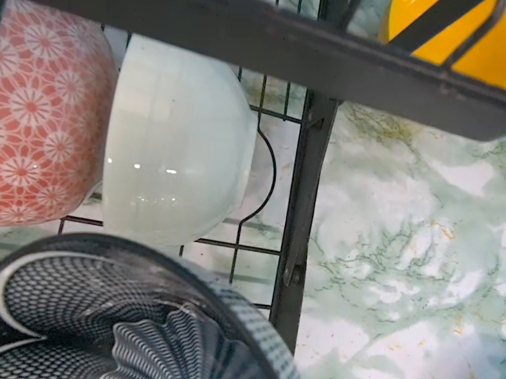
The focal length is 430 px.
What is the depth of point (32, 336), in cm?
13.4
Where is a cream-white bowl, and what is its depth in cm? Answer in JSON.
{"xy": [183, 130], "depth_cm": 19.8}
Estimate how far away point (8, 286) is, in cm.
11.8
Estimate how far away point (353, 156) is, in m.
0.356
